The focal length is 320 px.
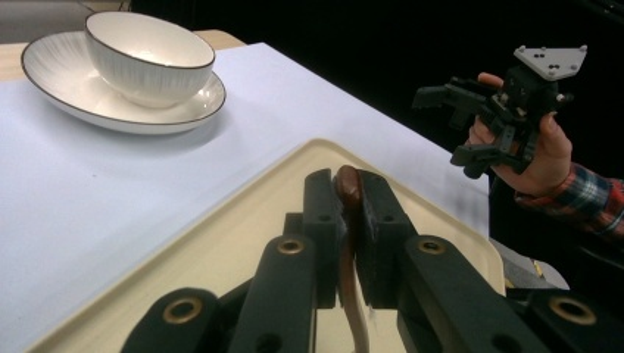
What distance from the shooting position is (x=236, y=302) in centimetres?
6.4

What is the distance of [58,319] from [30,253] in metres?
0.049

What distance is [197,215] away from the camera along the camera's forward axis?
0.861 feet

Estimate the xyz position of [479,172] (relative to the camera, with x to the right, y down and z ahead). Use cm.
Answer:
(20.4, -0.4, 38.5)

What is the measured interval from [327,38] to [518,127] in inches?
40.67

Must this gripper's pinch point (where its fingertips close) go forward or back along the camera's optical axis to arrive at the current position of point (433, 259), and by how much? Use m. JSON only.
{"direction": "back", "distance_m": 0.048}

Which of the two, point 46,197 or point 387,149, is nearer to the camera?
point 46,197

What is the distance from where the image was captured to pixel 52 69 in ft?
0.994

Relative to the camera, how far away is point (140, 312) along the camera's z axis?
0.188 meters

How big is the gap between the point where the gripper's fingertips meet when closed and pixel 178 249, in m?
0.160

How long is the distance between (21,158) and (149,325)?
271 mm

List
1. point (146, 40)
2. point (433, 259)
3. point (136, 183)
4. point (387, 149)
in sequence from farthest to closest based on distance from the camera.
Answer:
1. point (387, 149)
2. point (146, 40)
3. point (136, 183)
4. point (433, 259)

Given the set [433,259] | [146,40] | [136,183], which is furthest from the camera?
[146,40]

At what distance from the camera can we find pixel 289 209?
30.5cm

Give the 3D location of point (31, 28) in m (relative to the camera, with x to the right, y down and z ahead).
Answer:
(-1.271, -0.671, 1.441)

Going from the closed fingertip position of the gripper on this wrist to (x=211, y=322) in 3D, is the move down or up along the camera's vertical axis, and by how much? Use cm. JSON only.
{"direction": "down", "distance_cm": 1.8}

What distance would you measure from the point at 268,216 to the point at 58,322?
15.8cm

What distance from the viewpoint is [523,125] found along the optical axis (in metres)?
0.332

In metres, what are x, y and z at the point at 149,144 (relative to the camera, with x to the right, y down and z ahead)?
(-0.153, -0.030, 0.301)

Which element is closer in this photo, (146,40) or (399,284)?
(399,284)

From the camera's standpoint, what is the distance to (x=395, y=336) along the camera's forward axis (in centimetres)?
24.7

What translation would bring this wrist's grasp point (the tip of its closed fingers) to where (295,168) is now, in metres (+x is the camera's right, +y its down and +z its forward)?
(-0.028, -0.015, 0.245)

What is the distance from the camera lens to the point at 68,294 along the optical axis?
18.4 cm

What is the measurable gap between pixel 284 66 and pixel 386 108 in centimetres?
74.8

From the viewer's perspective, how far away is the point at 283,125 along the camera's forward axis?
42.4 cm

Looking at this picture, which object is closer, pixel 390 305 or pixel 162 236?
pixel 390 305

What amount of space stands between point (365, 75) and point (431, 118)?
0.299 m
